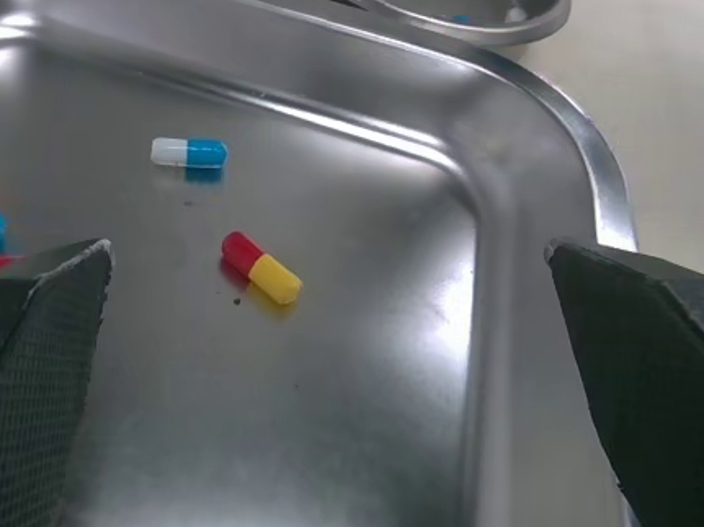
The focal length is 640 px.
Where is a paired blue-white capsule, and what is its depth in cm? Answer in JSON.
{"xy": [188, 152], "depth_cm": 16.9}
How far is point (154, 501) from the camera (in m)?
0.115
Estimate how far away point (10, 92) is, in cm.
17.9
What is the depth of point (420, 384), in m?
0.138
